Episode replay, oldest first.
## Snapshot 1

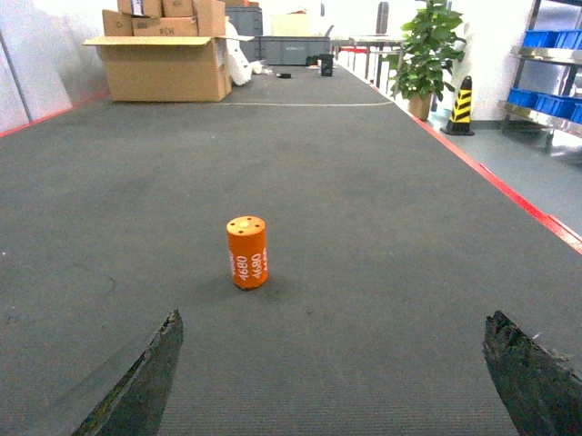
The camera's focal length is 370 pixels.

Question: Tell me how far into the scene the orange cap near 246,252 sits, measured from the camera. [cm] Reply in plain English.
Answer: The depth of the orange cap near 246,252 is 41.3 centimetres.

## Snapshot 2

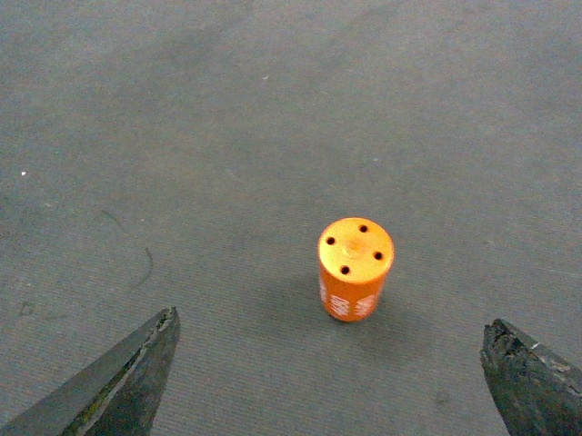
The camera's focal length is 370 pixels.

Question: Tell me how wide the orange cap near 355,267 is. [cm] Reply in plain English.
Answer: To fit around the orange cap near 355,267, the fingers should spread 4.1 centimetres.

